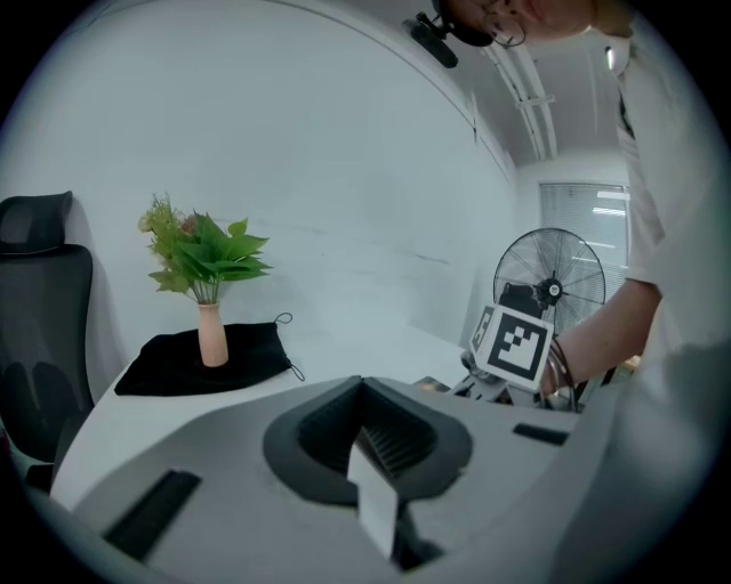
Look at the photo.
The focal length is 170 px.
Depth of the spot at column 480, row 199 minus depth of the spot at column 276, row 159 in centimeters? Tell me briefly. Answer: 63.1 centimetres.
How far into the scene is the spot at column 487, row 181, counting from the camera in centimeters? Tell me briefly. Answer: The spot at column 487, row 181 sits about 104.3 centimetres away.
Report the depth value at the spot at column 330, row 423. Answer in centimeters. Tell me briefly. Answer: Depth: 7.0 centimetres.
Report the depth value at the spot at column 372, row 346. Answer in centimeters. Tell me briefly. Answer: It's 50.5 centimetres away.
